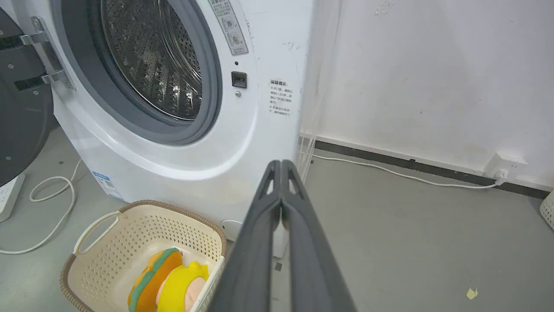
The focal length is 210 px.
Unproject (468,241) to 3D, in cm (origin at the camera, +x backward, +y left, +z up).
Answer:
(-66.2, -62.2, -23.1)

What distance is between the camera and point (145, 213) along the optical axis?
55.4cm

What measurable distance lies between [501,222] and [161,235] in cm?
113.5

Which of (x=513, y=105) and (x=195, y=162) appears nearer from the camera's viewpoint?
(x=195, y=162)

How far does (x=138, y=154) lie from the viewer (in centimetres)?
51.8

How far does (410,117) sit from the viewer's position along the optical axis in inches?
28.68

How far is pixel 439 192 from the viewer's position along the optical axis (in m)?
0.802

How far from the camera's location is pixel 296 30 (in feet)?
0.782

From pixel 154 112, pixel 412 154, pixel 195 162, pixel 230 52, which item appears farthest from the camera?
pixel 412 154

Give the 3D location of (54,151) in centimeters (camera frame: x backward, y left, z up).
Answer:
(-92.0, 101.5, 8.7)

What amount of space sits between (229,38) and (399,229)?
0.723 m

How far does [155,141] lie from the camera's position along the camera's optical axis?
18.37 inches

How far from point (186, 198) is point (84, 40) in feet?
1.277

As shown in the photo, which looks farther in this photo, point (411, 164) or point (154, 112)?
point (411, 164)

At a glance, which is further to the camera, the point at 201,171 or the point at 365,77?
the point at 365,77

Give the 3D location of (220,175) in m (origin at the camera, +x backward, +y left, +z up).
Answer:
(-0.432, 0.116, -0.009)

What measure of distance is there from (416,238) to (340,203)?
25.8 centimetres

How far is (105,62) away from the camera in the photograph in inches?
18.31

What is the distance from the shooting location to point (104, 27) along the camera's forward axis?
0.430 meters

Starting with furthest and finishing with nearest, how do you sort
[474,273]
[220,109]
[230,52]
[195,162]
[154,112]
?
[474,273]
[154,112]
[195,162]
[220,109]
[230,52]

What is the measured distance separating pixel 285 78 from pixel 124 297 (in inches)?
24.82

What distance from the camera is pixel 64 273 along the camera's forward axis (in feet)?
1.333

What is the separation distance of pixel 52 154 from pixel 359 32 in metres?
1.323
